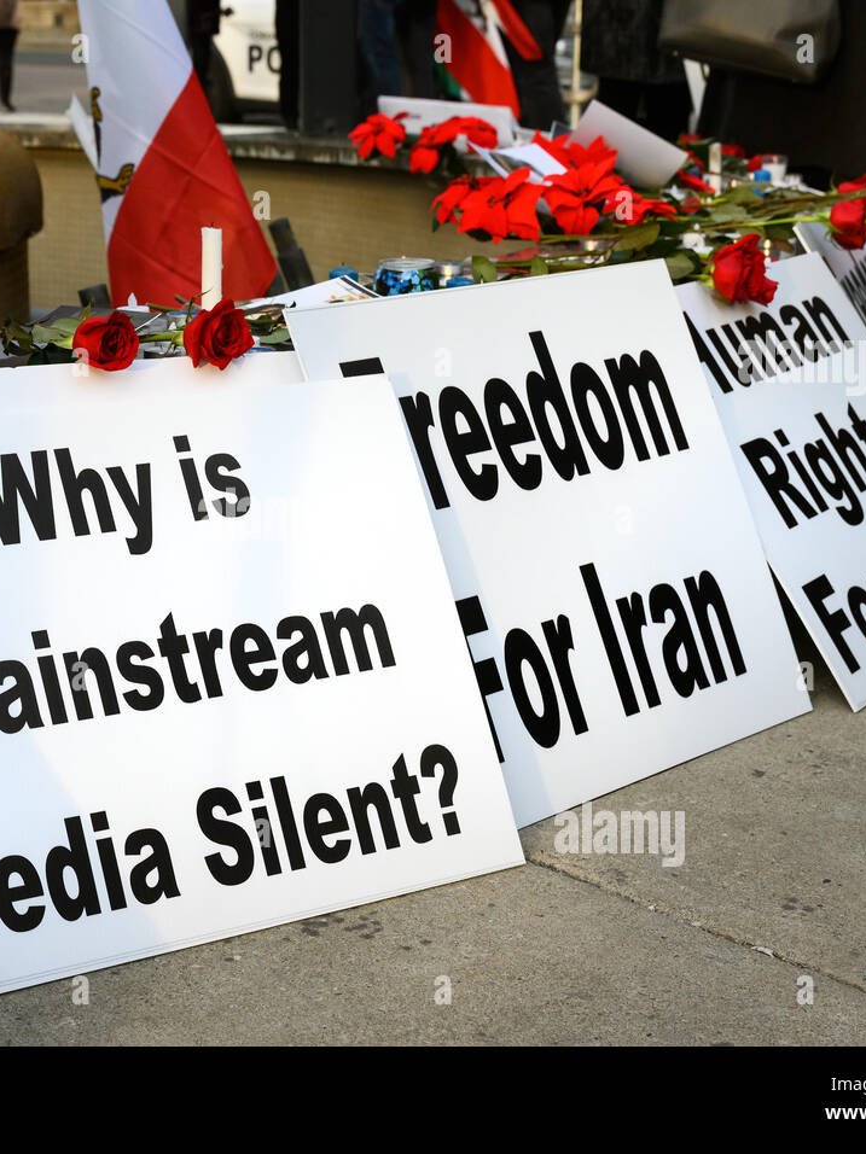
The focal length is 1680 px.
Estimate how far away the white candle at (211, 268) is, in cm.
306.8
